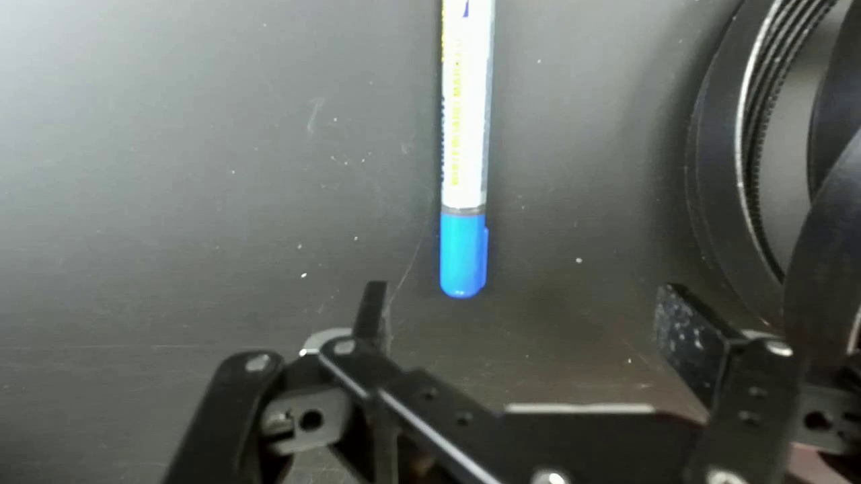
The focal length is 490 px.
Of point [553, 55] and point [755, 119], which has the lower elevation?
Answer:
point [553, 55]
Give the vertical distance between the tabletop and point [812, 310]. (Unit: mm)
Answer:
66
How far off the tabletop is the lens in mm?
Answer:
202
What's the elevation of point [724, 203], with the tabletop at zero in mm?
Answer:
32
